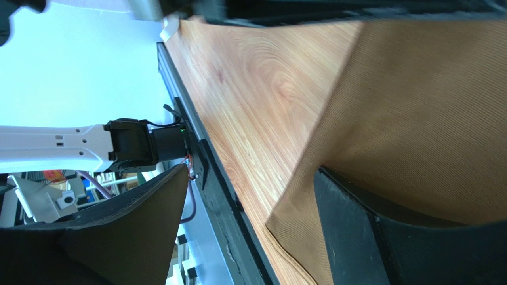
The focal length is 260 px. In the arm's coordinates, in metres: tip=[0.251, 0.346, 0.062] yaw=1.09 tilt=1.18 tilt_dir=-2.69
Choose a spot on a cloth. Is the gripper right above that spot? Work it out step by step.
Cloth: pixel (417, 118)
Where the gripper would land: (314, 156)
Gap right in the image ~ 0.063 m
Gap up in the image ~ 0.037 m
Image right, in the arm's axes = (cos(yaw), sin(yaw)) = (cos(1.09), sin(1.09)) = (0.462, 0.887)
Image up, in the arm's axes = (-sin(yaw), cos(yaw)) = (-0.887, 0.462)
Move = gap right * image right + gap up * image up = 0.063 * (0.462, 0.887) + 0.037 * (-0.887, 0.462) = (-0.004, 0.073) m
Target = tip + move = (0.251, 0.346) + (-0.004, 0.073) = (0.247, 0.419) m
Length of the move = sqrt((-0.004)**2 + 0.073**2) = 0.073 m
Lined up (within 0.02 m)? 0.073 >= 0.02, so no
